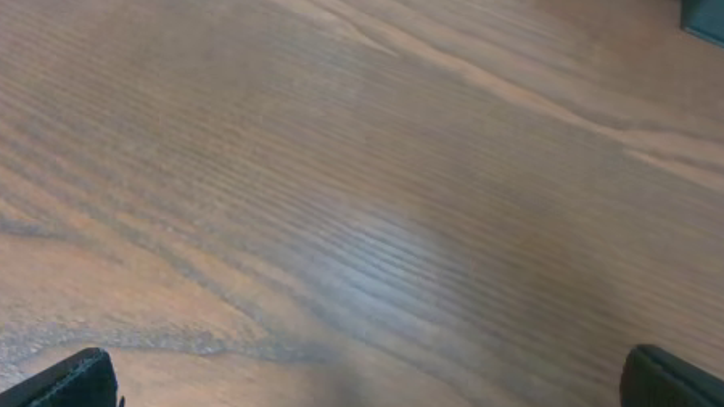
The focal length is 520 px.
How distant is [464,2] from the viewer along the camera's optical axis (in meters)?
0.35

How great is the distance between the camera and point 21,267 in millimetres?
199

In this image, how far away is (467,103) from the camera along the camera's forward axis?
0.29m

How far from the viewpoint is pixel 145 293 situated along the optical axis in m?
0.20

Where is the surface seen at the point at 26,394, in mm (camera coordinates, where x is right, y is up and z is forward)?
(-50, -28, 77)

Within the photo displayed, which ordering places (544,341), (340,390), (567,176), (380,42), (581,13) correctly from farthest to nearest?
(581,13), (380,42), (567,176), (544,341), (340,390)

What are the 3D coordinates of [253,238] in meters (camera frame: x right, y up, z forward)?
(-0.046, -0.015, 0.224)

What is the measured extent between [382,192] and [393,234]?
0.02 meters

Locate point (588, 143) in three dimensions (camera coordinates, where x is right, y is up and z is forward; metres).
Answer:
(0.128, 0.034, 0.294)

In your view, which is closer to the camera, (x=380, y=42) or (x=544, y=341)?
(x=544, y=341)

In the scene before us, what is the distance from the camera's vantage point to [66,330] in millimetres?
190

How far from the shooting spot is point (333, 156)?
25.6cm

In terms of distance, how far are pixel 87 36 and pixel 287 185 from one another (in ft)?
0.45

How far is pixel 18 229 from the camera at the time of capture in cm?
20.7

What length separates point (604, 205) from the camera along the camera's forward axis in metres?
0.27

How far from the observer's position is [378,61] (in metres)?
0.30

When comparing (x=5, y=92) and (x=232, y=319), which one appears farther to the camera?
(x=5, y=92)

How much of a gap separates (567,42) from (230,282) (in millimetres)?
270

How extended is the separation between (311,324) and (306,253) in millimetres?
32

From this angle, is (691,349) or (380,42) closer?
(691,349)

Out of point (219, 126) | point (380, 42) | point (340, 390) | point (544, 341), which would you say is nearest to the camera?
point (340, 390)

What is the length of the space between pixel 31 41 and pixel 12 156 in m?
0.07

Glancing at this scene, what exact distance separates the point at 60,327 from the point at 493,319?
17.0cm
